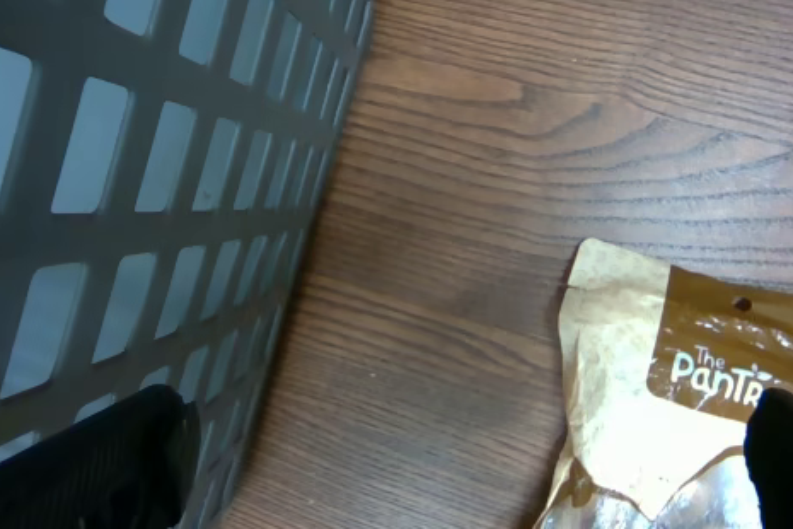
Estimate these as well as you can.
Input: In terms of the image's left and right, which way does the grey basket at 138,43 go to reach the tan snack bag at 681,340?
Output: Right.
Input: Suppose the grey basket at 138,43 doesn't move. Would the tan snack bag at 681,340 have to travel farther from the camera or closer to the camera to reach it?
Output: Closer.
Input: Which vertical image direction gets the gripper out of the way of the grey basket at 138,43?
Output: Down.
